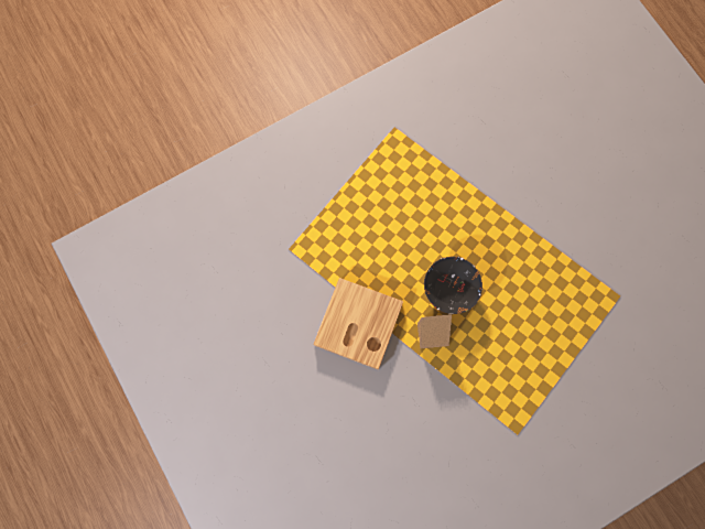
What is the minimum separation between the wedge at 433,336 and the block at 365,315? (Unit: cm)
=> About 3.5cm
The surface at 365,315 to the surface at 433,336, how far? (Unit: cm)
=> About 11.7cm
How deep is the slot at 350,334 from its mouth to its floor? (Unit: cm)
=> About 1.1cm
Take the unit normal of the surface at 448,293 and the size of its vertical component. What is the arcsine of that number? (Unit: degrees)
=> About 90 deg
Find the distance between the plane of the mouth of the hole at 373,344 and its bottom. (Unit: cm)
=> About 1.4cm
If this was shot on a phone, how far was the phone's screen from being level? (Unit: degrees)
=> About 13 deg
